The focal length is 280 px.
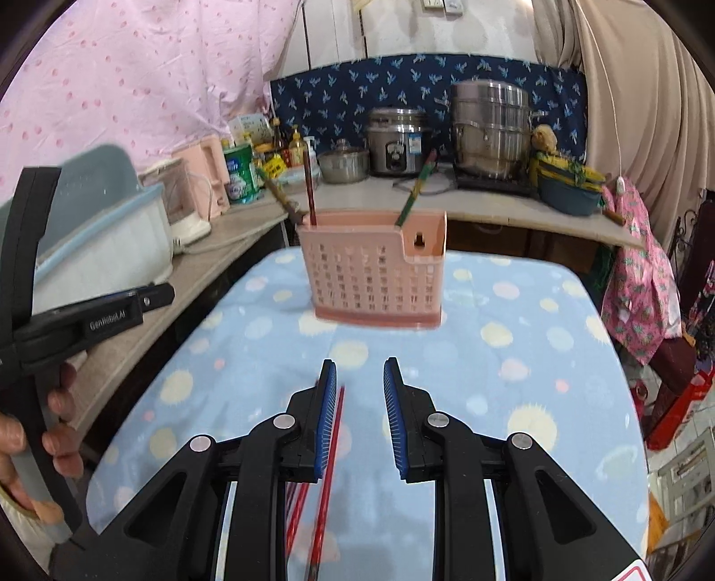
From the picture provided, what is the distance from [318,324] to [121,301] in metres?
0.304

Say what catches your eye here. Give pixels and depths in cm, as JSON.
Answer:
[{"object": "blue dotted cloth", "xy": [514, 347], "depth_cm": 32.4}]

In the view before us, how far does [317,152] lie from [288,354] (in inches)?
46.79

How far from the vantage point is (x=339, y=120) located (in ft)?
3.549

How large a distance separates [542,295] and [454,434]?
44.1 centimetres

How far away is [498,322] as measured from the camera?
366 millimetres

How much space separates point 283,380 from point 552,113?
1.306m

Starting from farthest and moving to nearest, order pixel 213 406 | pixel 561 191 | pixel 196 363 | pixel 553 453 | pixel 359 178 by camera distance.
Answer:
1. pixel 359 178
2. pixel 561 191
3. pixel 196 363
4. pixel 213 406
5. pixel 553 453

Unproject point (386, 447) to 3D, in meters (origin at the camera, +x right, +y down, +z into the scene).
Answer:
(0.026, 0.147, 0.248)

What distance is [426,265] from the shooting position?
0.323 m

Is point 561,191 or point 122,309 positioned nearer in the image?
point 122,309

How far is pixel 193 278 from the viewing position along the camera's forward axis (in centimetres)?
44.1

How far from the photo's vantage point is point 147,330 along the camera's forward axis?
330mm

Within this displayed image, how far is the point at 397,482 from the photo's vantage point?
0.216 meters

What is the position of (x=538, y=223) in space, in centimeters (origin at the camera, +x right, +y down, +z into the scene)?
(45.7, -19.8, 58.4)

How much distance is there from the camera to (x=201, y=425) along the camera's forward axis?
0.906 feet

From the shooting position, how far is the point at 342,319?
0.403 meters

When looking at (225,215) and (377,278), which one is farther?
(225,215)
